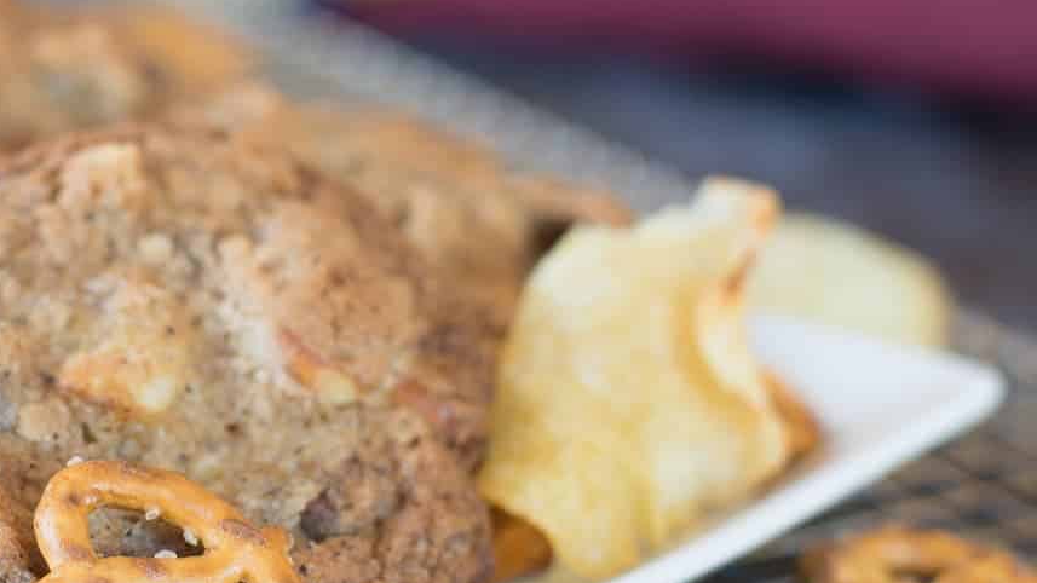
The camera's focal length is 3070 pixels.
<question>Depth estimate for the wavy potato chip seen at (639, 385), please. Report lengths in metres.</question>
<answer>0.383 m</answer>
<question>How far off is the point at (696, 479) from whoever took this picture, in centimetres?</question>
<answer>37.9 cm</answer>
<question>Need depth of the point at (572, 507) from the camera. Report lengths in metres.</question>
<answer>0.364 m</answer>
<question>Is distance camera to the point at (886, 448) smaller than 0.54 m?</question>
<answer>Yes</answer>
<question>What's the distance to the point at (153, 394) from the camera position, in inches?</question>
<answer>13.5 in</answer>
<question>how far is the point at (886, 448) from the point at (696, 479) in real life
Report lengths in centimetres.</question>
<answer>3.2 cm</answer>
